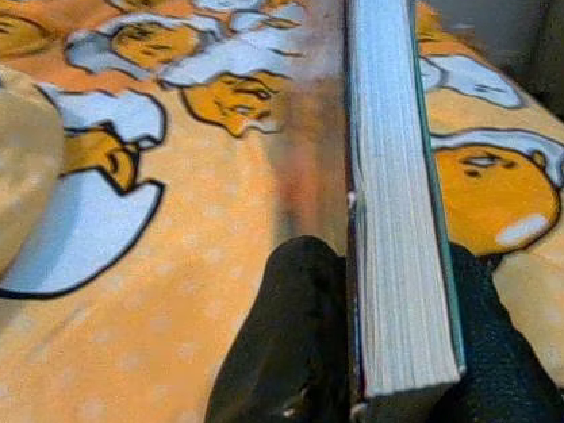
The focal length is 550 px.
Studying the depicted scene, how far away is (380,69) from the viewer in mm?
83

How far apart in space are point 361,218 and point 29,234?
33.0 cm

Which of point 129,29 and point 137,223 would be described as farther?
point 129,29

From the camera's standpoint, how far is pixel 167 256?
345 millimetres

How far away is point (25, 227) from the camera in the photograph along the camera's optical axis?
0.33 meters

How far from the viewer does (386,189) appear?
2.79 inches

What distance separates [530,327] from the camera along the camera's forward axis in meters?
0.30

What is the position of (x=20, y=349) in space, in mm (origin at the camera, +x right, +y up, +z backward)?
(-134, -71, -294)

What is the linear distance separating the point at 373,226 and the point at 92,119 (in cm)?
44.5

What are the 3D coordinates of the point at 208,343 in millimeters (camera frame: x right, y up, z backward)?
(-38, -69, -291)

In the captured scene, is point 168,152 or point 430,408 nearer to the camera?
point 430,408

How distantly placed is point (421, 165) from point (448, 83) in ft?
1.71

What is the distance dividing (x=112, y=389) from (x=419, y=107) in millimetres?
243

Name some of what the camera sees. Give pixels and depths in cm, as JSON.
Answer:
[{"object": "thin book", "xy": [390, 160], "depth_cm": 7.4}]

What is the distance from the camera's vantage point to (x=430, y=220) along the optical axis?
0.07m

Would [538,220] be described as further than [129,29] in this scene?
No

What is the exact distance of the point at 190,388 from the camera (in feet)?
0.89

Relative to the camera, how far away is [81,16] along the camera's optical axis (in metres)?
0.70
